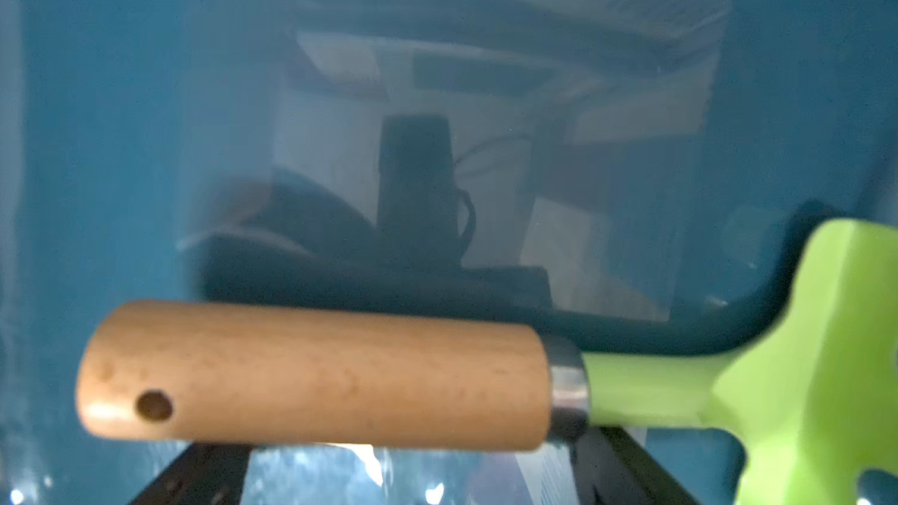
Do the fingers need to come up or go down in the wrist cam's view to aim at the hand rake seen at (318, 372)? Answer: Head up to aim at the hand rake seen at (318, 372).
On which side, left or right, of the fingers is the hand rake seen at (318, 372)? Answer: Left, no doubt.
